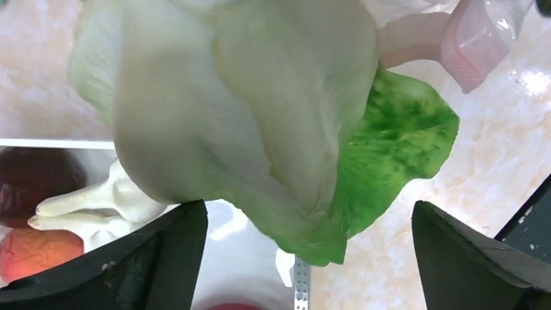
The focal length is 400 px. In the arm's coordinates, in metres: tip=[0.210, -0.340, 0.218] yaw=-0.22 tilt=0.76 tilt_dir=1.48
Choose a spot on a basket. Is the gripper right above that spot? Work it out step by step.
Basket: pixel (238, 242)
Spot straight below the gripper: (336, 155)
Gap right in the image ~ -0.090 m
Gap up in the image ~ -0.083 m
Image right, in the arm's axes = (cos(yaw), sin(yaw)) = (cos(-0.22), sin(-0.22)) = (0.976, -0.218)
Image up, in the arm's axes = (-sin(yaw), cos(yaw)) = (0.218, 0.976)
Move = gap right * image right + gap up * image up = -0.090 * (0.976, -0.218) + (-0.083) * (0.218, 0.976) = (-0.106, -0.061) m
Goal = tip + move = (0.210, -0.340) + (-0.106, -0.061) = (0.104, -0.401) m
Length of the move = sqrt((-0.106)**2 + (-0.061)**2) = 0.122 m
Lined up (within 0.02 m)? 0.122 >= 0.02, so no
